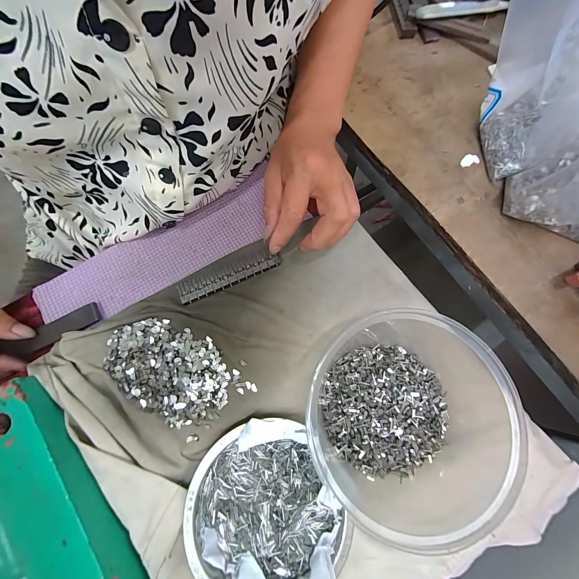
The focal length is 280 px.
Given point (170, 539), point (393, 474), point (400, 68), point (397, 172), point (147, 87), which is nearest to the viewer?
point (147, 87)

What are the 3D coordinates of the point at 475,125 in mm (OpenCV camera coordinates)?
(198, -175, 296)

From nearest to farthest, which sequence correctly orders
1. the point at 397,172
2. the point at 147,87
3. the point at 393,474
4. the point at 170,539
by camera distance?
the point at 147,87, the point at 170,539, the point at 393,474, the point at 397,172

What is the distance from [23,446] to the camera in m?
0.186

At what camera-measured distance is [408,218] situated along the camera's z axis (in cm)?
32.1

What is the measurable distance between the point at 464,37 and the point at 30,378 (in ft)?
1.816

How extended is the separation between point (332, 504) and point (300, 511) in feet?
0.093

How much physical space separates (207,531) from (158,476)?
0.056 m

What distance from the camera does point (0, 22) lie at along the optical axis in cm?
13.0

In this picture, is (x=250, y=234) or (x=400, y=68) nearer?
(x=250, y=234)

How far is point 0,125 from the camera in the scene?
16.0 centimetres

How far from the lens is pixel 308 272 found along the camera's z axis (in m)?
0.273

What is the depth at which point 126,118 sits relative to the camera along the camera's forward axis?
6.92 inches

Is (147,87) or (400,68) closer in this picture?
(147,87)

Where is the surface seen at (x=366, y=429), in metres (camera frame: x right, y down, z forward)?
(0.061, 0.112, 0.221)

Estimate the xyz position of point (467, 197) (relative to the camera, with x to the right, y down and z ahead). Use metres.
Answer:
(0.177, -0.091, 0.275)

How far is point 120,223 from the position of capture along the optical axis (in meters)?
0.267

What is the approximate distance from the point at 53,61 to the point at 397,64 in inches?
13.10

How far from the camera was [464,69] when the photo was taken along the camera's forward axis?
12.54 inches

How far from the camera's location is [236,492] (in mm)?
218

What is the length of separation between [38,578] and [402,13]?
592 millimetres

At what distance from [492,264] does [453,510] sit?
201 mm

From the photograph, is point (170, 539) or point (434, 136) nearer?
point (170, 539)
